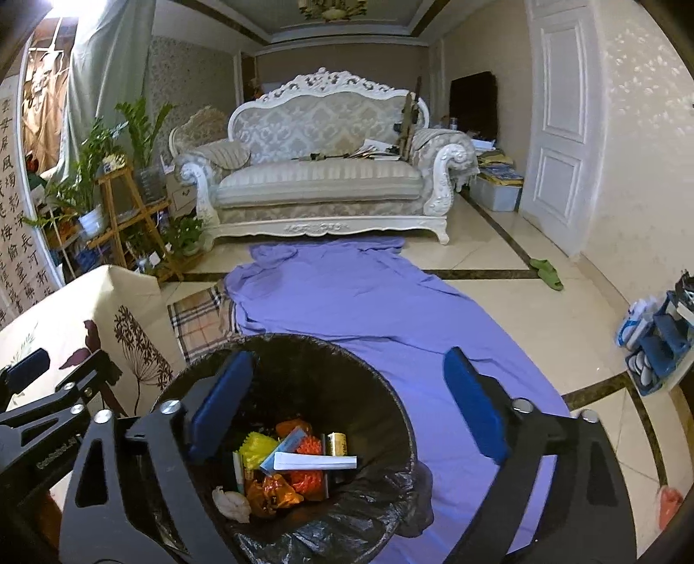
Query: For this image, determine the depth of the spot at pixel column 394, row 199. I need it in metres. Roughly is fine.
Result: 1.5
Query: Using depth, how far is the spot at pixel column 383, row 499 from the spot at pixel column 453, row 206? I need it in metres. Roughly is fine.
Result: 2.4
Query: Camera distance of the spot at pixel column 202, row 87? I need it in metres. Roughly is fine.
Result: 2.7
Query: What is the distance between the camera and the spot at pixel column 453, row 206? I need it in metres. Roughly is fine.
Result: 2.2
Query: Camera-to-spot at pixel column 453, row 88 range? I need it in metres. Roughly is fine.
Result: 3.0
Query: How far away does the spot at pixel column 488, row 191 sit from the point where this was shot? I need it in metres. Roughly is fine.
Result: 2.1
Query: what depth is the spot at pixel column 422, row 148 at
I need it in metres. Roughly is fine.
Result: 1.4
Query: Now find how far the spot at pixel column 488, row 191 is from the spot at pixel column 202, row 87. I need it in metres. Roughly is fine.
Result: 4.0
